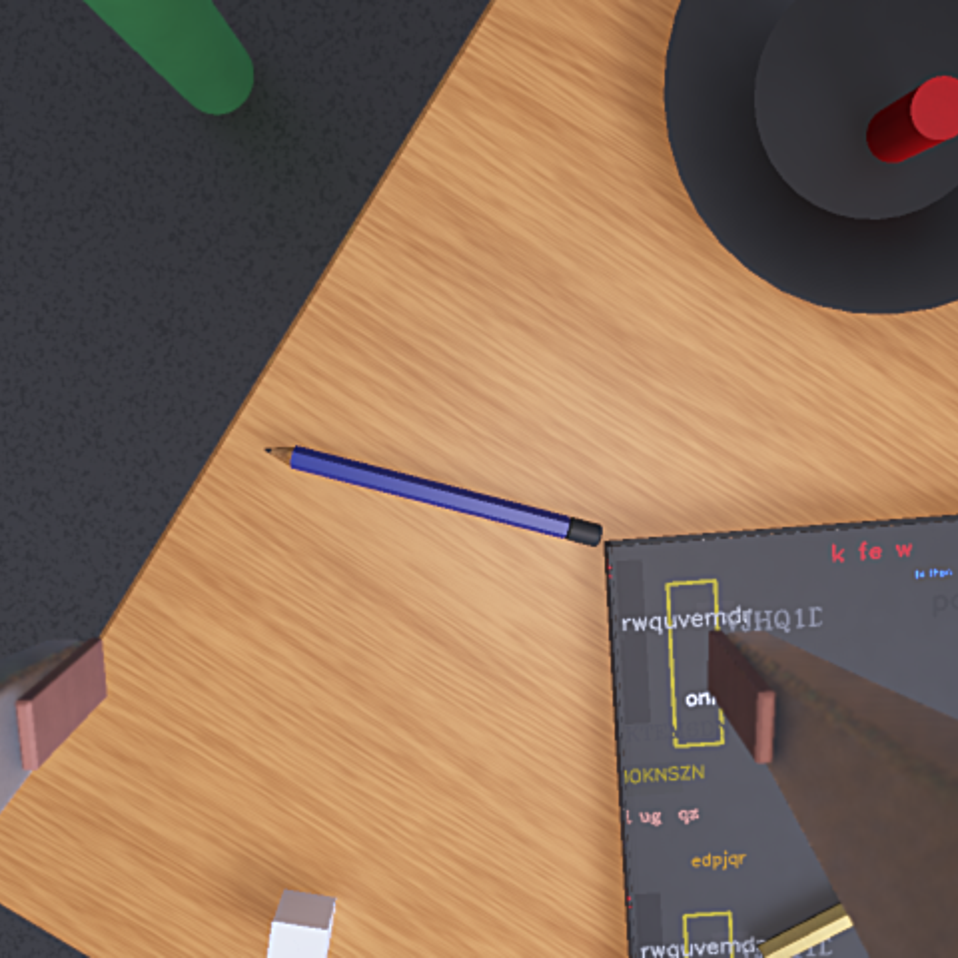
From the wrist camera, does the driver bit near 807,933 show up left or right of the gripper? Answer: Right for the driver bit near 807,933.
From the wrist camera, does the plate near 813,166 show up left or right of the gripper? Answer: Right for the plate near 813,166.
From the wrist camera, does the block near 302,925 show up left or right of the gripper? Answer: Left for the block near 302,925.
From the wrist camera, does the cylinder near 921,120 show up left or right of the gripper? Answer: Right for the cylinder near 921,120.
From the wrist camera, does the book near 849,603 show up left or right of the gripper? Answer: Right for the book near 849,603.
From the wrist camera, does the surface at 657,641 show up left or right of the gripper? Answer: Right for the surface at 657,641.
